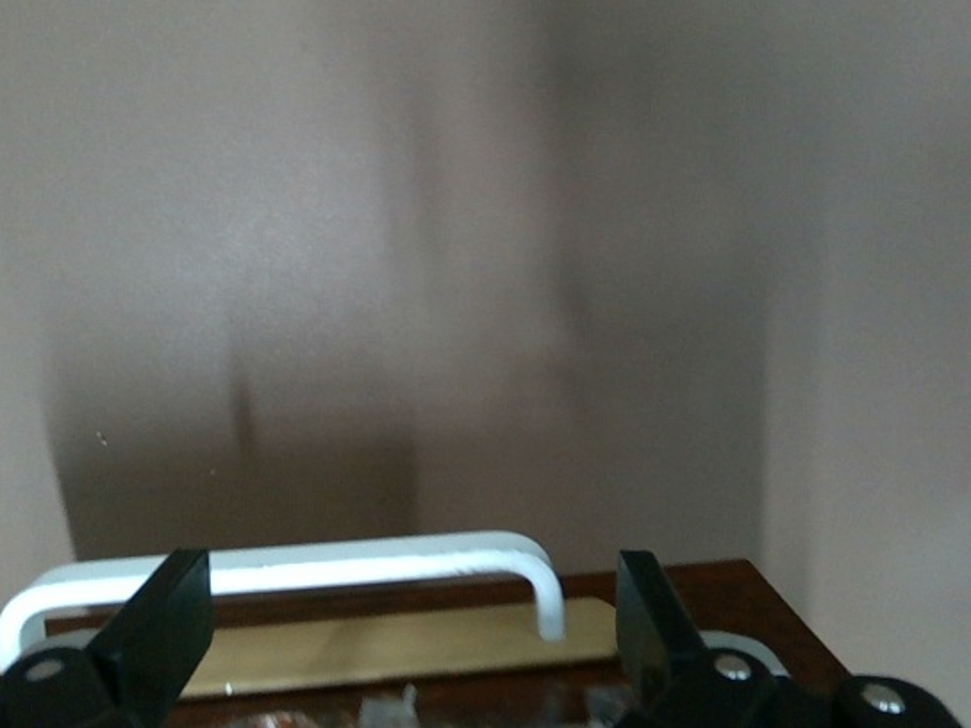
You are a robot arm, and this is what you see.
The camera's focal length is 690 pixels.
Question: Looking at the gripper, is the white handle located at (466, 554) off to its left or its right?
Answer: right

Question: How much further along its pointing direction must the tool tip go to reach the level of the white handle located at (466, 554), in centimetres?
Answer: around 4.5 cm

